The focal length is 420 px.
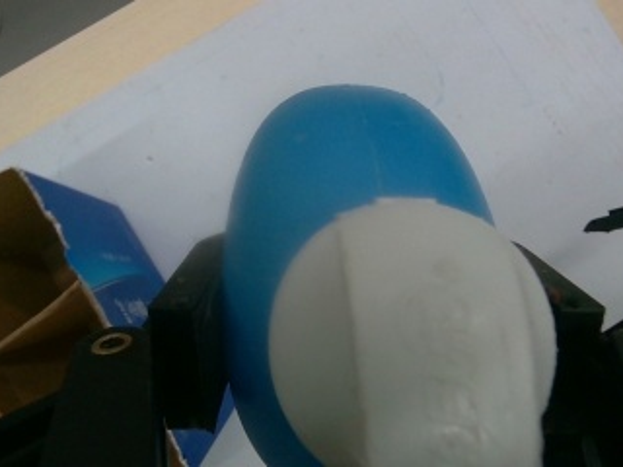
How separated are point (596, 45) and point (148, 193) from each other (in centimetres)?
52.9

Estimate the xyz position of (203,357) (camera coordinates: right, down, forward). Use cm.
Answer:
(-1.9, 2.1, 7.3)

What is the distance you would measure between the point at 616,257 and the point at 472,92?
0.788ft

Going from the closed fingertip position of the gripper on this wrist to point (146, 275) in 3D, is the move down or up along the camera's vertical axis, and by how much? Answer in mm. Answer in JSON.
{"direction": "down", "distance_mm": 33}

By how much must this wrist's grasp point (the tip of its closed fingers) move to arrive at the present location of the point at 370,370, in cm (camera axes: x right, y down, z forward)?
(-0.3, 0.9, -6.2)

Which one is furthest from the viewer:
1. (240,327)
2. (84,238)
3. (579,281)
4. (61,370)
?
(579,281)

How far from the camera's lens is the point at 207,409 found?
7.5 cm

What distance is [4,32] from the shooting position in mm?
1230

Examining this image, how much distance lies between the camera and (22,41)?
4.031ft

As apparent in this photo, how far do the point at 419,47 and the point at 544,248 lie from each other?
26.1 cm

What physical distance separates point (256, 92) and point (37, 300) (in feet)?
0.999

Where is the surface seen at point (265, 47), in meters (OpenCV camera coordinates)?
(-0.051, -0.208, 0.472)

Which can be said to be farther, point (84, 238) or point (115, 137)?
point (115, 137)

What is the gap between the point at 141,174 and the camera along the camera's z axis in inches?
18.11

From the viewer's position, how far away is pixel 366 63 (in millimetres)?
471

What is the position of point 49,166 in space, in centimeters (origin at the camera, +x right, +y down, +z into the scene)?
(-28.6, -7.3, 46.1)

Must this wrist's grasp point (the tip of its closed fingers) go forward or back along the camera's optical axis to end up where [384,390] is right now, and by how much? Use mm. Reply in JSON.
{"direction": "back", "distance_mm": 63}

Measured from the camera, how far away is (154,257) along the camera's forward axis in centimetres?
45.3

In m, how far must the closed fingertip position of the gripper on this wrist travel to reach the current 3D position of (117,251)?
0.321

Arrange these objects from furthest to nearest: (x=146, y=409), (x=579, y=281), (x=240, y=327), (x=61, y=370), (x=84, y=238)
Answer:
(x=579, y=281)
(x=61, y=370)
(x=84, y=238)
(x=240, y=327)
(x=146, y=409)

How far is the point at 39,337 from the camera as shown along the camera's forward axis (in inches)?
13.63

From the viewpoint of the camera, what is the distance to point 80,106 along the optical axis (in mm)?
467

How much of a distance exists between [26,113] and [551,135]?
0.589 metres

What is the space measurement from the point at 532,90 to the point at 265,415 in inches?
20.11

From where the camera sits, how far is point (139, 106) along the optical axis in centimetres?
46.6

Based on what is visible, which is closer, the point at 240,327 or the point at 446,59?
the point at 240,327

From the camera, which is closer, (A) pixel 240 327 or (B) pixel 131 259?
(A) pixel 240 327
